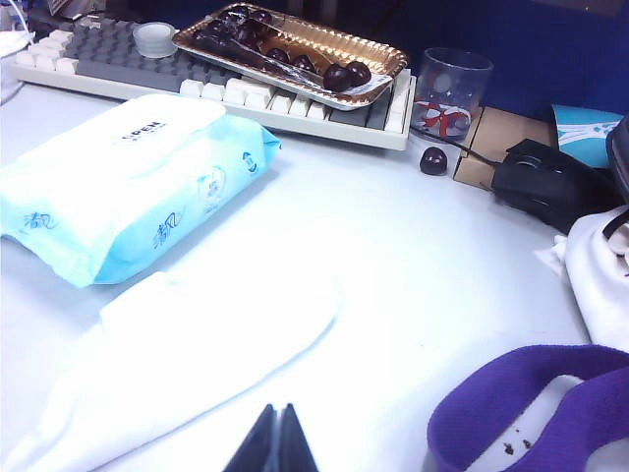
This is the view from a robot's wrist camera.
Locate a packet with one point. (128, 192)
